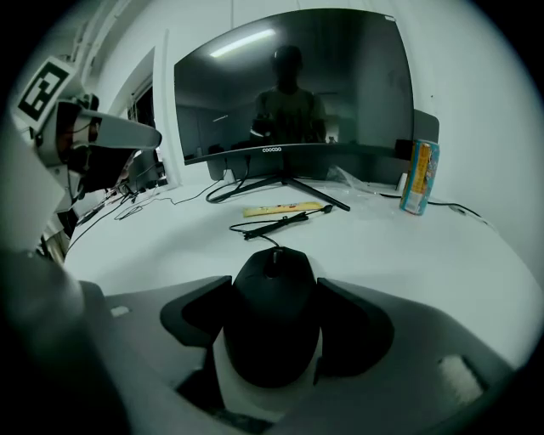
camera-to-black computer mouse distance ... 0.076 meters.
the spot at (254, 282) depth estimate ... 0.096 meters.
farther from camera (the spot at (301, 156) vs the spot at (289, 221)) ... The spot at (301, 156).
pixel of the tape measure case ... No tape measure case in this image.
